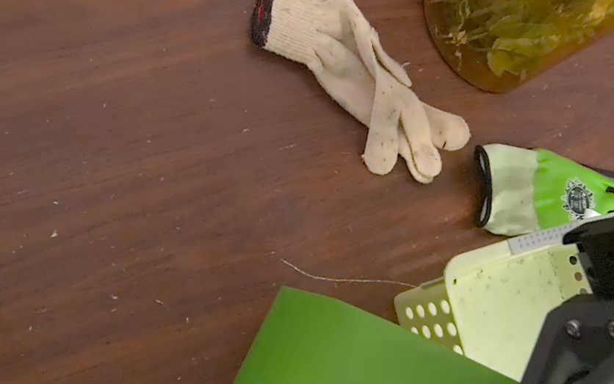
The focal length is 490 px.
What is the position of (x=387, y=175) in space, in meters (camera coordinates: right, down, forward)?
(0.070, -0.012, 0.432)

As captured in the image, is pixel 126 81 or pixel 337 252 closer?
pixel 126 81

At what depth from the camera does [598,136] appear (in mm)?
564

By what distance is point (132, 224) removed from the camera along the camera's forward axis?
1.112ft

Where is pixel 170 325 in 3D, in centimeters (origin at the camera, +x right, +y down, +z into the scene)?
(-9.3, 8.6, 33.0)

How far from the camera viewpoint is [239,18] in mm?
417

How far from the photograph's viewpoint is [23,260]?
1.012 ft

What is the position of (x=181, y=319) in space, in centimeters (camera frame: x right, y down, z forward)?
(-8.6, 8.3, 33.4)

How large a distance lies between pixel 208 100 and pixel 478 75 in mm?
267

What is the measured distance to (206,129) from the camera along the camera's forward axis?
0.378m

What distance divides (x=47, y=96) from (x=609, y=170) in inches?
22.11

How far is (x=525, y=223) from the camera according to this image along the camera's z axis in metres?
0.460

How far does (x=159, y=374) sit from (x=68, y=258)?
9.1 centimetres

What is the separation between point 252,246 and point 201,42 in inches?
6.20

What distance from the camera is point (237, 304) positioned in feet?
1.151

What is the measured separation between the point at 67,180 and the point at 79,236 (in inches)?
1.44

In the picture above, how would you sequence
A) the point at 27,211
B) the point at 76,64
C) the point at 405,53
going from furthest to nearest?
1. the point at 405,53
2. the point at 76,64
3. the point at 27,211

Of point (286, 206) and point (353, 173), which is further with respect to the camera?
point (353, 173)

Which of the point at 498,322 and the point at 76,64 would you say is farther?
the point at 498,322

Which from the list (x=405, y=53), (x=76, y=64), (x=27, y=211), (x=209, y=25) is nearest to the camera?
(x=27, y=211)

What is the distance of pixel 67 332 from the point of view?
307mm

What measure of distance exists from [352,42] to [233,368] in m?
0.270

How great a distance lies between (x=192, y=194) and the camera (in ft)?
1.184
